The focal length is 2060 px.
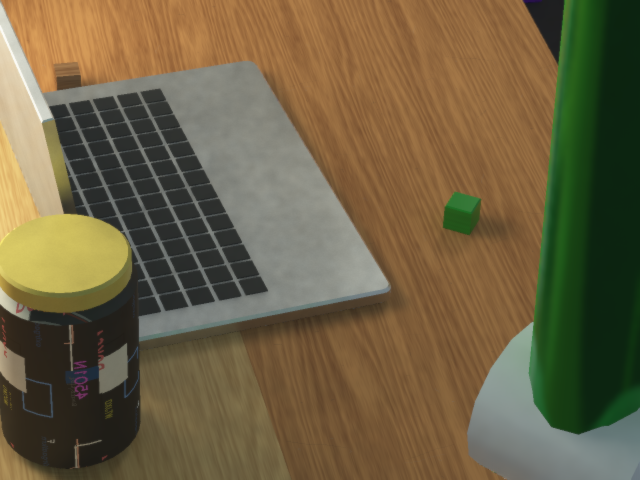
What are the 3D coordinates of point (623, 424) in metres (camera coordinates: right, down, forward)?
(0.155, 0.094, 1.052)

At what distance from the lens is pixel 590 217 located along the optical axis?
3.189ft

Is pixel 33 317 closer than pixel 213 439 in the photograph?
Yes

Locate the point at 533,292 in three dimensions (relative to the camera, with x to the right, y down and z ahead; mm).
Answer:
(150, 37, 1440)

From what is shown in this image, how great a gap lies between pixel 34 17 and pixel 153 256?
1.175ft

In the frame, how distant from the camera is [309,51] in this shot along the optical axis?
5.516 ft

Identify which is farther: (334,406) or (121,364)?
(334,406)

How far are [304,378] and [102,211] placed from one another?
8.51 inches

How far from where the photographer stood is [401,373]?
4.482 feet

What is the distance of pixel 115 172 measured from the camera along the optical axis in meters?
1.511

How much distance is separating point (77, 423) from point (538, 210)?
43.0cm

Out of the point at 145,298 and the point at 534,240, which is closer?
the point at 145,298

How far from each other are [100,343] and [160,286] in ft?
0.625

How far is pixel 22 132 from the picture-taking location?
1.401 meters

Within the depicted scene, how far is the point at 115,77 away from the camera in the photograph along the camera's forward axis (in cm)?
163.9

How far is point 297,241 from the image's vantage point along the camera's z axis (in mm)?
1455

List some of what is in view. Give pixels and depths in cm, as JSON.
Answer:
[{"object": "block", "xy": [461, 213], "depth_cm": 148.1}, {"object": "jar", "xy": [68, 341], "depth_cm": 121.0}]

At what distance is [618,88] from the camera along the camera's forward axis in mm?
921
